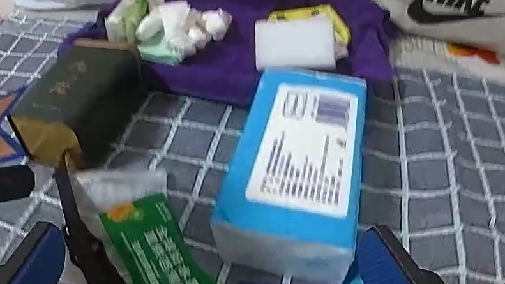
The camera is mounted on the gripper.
Q1. A shout from the camera bounces off each object. Which of the white sponge block at pixel (284, 43) or the blue tissue pack sends its echo back slower?
Options: the white sponge block | the blue tissue pack
A1. the white sponge block

Q2. Would the white sponge block at pixel (284, 43) lead if the white sponge block at pixel (284, 43) and the blue tissue pack got reeled in toward the camera together?
Options: yes | no
A2. no

Q3. Rotating the picture 90 degrees counterclockwise, which would sit farther right, the blue tissue pack or the white sponge block at pixel (284, 43)?
Options: the blue tissue pack | the white sponge block
A3. the blue tissue pack

